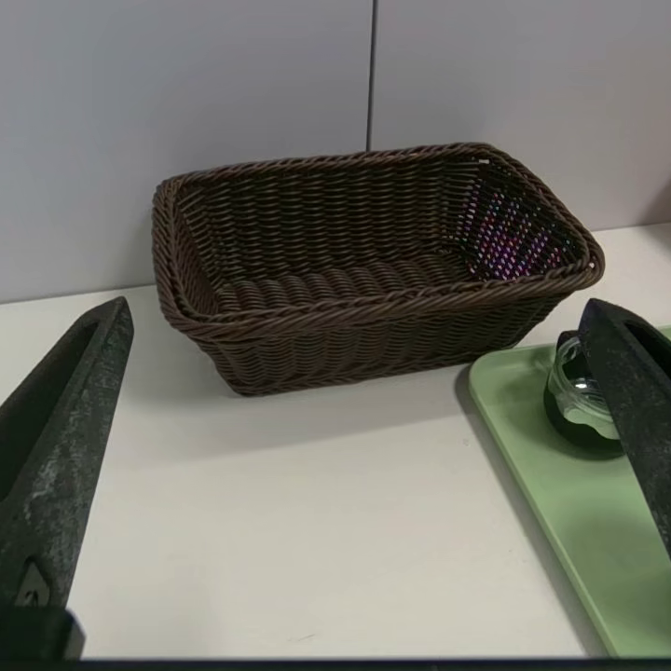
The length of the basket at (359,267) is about 11 inches.
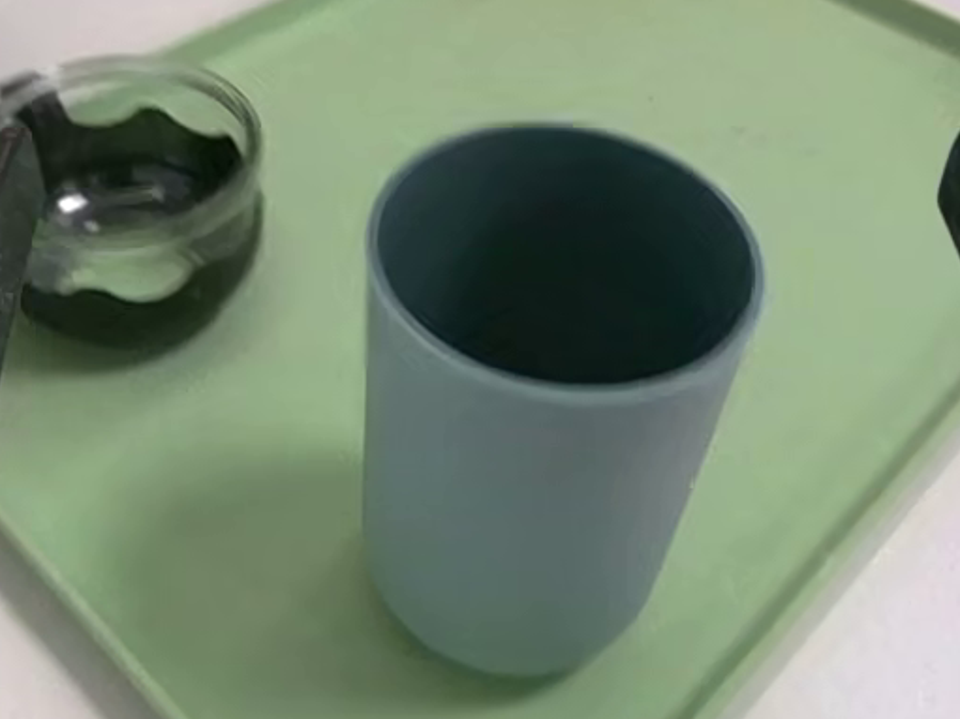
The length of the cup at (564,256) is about 4 inches.
